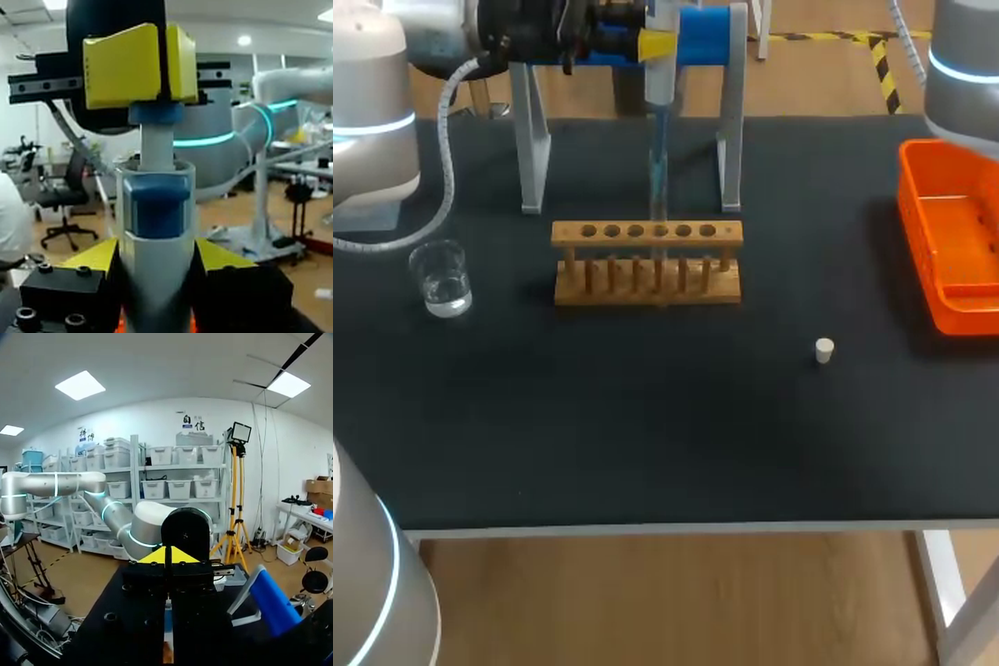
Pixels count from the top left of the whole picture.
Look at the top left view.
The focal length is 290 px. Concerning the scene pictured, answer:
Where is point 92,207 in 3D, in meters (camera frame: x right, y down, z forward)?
(-1.007, 0.576, 3.937)

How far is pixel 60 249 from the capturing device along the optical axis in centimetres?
273.7

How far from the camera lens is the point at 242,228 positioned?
277.0 cm

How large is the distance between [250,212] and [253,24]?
2679mm

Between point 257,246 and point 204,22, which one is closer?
point 257,246

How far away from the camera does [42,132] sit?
491.0 cm

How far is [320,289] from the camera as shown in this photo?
5.722 ft

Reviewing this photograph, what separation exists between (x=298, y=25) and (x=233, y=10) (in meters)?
1.312

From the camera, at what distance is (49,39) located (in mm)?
3783

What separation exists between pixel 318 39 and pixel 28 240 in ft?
17.374

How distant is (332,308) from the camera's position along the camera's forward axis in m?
1.489

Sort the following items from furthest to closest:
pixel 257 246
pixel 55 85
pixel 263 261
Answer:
pixel 257 246, pixel 263 261, pixel 55 85

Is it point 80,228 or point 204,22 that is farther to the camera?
point 204,22

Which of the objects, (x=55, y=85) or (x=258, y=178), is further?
(x=258, y=178)

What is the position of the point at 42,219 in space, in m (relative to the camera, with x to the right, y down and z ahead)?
(-1.584, 0.725, 3.536)

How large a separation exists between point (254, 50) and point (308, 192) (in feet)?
9.732

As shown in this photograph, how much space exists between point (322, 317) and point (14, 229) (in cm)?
191.2

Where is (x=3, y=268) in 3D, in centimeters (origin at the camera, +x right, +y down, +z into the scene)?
(-101.1, 67.8, 158.6)

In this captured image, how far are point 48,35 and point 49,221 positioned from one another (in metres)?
2.541

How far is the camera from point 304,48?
5.054 metres

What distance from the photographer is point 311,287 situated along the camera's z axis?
5.866ft

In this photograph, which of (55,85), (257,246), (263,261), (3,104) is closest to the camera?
(55,85)

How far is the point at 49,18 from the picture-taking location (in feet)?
10.617
